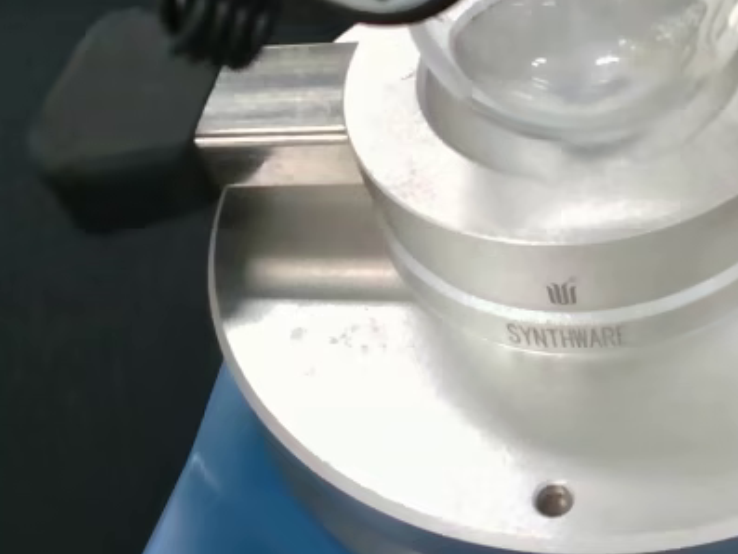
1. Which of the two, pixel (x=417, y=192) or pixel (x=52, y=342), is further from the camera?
Pixel (x=52, y=342)
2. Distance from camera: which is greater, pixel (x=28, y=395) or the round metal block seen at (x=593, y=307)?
Pixel (x=28, y=395)
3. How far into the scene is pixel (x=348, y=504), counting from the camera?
Approx. 17.8 cm
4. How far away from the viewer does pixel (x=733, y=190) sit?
Approx. 16.1 cm
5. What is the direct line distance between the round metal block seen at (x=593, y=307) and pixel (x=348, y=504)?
Approx. 4.9 cm
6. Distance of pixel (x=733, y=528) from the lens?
Approx. 15.7 cm
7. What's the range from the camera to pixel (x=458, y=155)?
Approx. 17.6 cm
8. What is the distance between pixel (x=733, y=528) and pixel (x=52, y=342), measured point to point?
Approx. 21.5 cm
